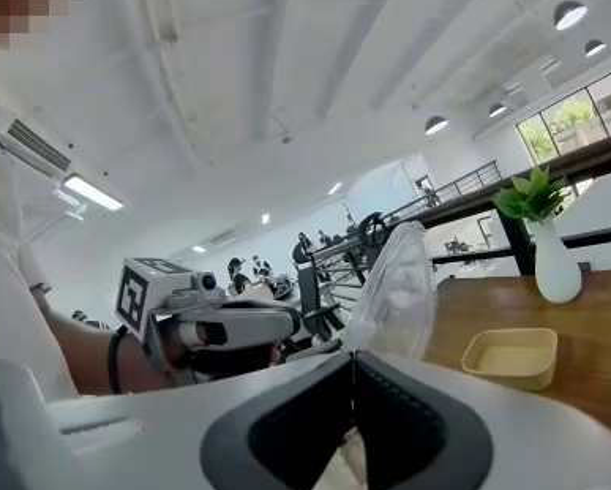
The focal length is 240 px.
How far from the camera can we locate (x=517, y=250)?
59.0cm

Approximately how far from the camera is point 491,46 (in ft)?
10.655

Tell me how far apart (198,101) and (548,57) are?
290.79 inches

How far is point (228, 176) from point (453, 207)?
4.893m

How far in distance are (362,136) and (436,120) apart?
1.838 metres

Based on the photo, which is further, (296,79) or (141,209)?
(141,209)

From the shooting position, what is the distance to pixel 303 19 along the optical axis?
254.2 cm

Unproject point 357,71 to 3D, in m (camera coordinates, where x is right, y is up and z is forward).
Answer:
(0.891, 3.409, 3.974)

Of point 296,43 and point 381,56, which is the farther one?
point 381,56

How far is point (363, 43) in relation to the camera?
311.5 centimetres

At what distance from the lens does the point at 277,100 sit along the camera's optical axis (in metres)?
4.070

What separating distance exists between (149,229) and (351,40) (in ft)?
16.951

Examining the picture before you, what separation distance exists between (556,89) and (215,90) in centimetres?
759.5

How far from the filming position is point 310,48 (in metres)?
3.134

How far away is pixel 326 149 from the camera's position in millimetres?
5287

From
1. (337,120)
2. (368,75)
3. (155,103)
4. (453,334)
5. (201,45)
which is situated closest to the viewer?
(453,334)

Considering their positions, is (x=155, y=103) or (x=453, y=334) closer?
(x=453, y=334)

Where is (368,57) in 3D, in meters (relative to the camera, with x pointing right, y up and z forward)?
(1.036, 3.527, 3.651)

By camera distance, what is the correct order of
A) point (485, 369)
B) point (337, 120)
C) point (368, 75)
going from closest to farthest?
point (485, 369)
point (368, 75)
point (337, 120)

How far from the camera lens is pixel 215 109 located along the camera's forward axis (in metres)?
3.596

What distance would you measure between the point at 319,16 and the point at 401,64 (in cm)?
251.0

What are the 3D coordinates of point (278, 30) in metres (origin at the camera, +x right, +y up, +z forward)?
(-0.460, 2.623, 2.388)

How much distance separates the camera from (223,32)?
7.488 feet
